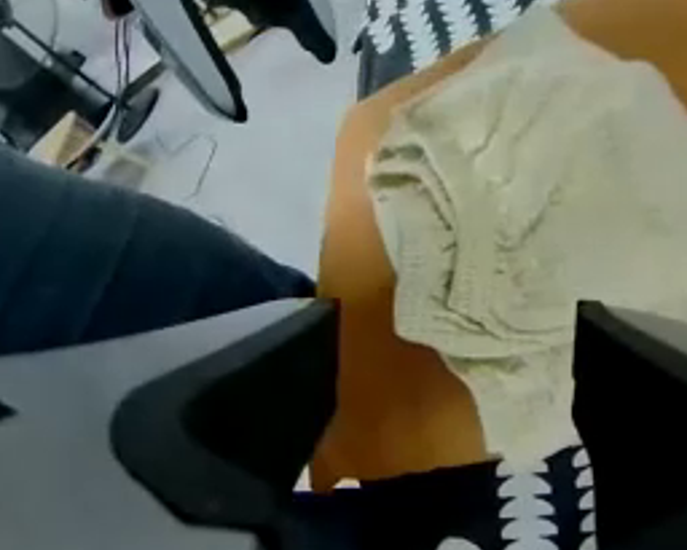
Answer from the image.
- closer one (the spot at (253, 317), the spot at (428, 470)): the spot at (253, 317)
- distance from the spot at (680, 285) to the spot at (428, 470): 20.6 centimetres
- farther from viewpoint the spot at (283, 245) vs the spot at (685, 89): the spot at (283, 245)
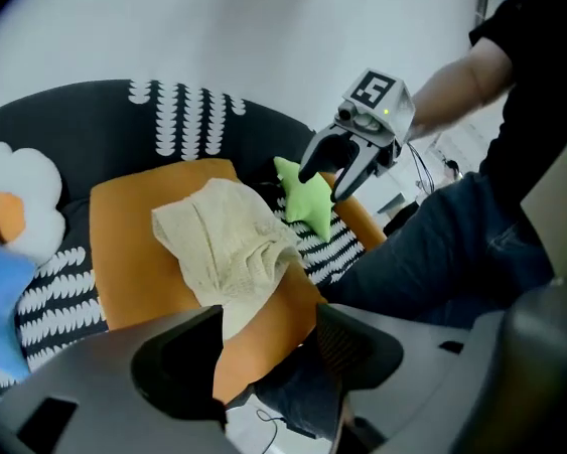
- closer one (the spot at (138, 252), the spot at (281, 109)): the spot at (138, 252)
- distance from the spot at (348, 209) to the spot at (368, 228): 13.4 centimetres
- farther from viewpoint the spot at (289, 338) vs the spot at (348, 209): the spot at (348, 209)
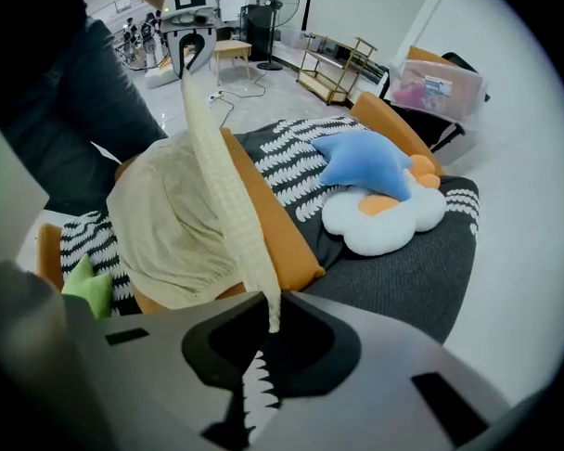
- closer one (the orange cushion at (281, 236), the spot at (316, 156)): the orange cushion at (281, 236)
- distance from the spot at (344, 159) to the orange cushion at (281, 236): 26.9 centimetres
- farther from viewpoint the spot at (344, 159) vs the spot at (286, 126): the spot at (286, 126)
